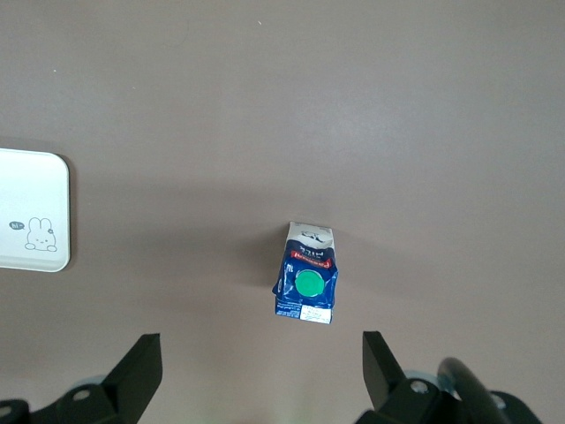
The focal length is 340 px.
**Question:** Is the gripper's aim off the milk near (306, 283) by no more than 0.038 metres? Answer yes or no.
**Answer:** No

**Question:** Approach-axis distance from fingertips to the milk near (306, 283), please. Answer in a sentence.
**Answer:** Counting only the direction the gripper points, the milk near (306, 283) is ahead of the jaw tips by 24.7 centimetres.

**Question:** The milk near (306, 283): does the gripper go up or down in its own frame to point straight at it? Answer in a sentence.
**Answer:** To aim directly at the milk near (306, 283), the end effector must shift, in its own frame, down.

